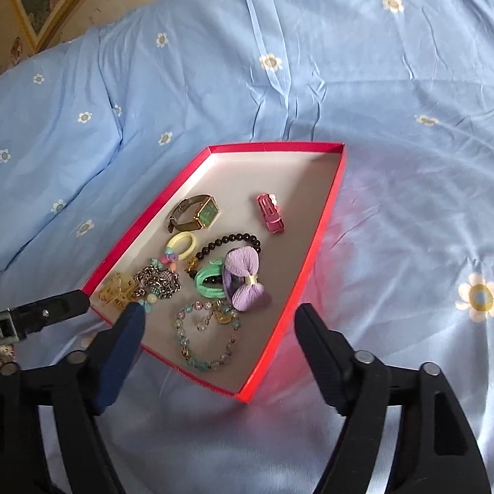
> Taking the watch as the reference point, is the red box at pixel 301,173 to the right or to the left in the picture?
right
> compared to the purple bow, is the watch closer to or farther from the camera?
farther
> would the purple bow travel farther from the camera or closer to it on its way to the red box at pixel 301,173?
farther
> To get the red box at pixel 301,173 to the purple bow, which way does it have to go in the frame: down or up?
down
